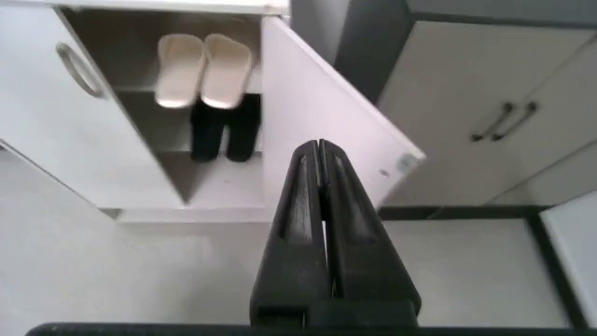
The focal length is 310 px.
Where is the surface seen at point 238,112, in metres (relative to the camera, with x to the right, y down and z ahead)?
(-0.143, -0.135, 0.748)

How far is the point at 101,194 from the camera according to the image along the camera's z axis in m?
0.856

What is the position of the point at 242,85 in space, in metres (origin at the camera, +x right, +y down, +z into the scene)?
(-0.101, -0.155, 0.575)

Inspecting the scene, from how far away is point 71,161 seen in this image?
699 millimetres

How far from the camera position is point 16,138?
2.016 feet

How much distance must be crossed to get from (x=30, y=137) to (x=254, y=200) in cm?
56.3

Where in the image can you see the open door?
(326,131)

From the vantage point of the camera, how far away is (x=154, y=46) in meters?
0.587

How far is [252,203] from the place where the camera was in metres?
0.963

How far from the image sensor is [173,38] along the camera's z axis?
1.930 feet

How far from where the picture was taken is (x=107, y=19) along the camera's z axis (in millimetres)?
552

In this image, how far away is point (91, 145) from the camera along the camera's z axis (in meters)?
0.643
